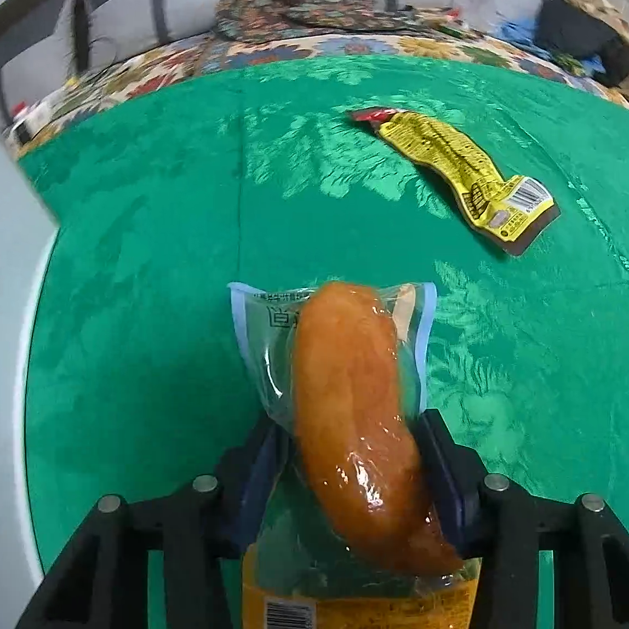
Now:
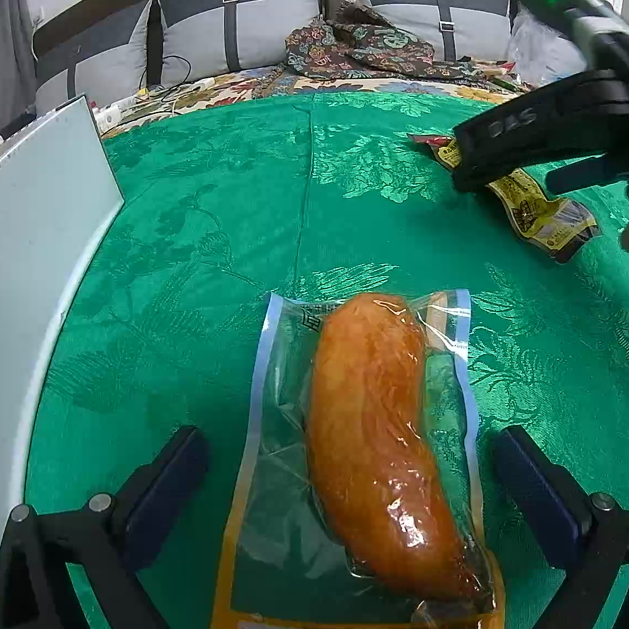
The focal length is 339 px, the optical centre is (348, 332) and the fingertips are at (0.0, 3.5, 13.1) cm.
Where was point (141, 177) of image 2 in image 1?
[73, 193]
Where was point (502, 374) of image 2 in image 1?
[455, 389]
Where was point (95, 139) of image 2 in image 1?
[18, 177]
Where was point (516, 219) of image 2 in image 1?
[467, 206]
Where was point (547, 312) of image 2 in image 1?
[503, 312]
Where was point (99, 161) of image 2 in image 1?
[26, 197]
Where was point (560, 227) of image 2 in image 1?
[515, 213]
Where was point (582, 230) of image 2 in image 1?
[538, 216]
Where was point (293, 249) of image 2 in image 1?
[234, 273]
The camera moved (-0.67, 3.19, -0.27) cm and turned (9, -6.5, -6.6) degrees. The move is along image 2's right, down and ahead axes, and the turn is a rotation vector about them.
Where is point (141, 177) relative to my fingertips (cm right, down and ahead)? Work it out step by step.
In image 1: (73, 193)
Lens distortion: too large to triangulate
Depth ≈ 23.0 cm
Right of the camera ≈ -18.0 cm
Down from the camera ≈ -13.5 cm
Offset = (right, down, depth) - fingertips = (-18.0, -13.5, 23.0) - (0.0, 3.5, 13.1) = (-18.0, -17.0, 9.9) cm
Between the fingers? no
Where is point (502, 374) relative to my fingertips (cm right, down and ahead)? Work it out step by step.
In image 1: (455, 389)
Lens distortion: significant, but it mostly cancels in the depth
Without the rotation = (455, 389) rotated by (-9, 6.5, 6.6) degrees = (494, 465)
Parallax in y = 465 - 374 = 91 px
Pixels from centre = 465 - 332 = 133 px
Depth = (focal length × move down - pixels from centre × move ahead) / parallax = (339 × 3.19 - 133 × (-0.27)) / 91 = (1081.41 - (-35.91)) / 91 = 1117.32 / 91 = 12.3 cm
Right of the camera ≈ 6.0 cm
Down from the camera ≈ 1.6 cm
Offset = (right, down, depth) - fingertips = (6.0, 1.6, 12.3) - (0.0, 3.5, 13.1) = (6.0, -1.9, -0.8) cm
Between the fingers? no
